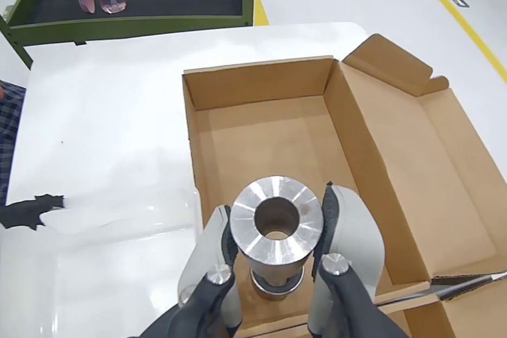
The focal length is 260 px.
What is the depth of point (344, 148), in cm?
37.6
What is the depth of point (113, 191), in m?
0.330
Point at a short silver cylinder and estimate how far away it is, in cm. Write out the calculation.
Location: (281, 250)
Edges: (247, 261), (305, 186)
Apparent size = √((305 - 247)² + (261 - 186)²) = 95 px
Real size ≈ 4.1 cm
Distance = focal length × real size / apparent size = 260 × 4.1 / 95 = 11.2 cm
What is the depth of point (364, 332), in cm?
6.9
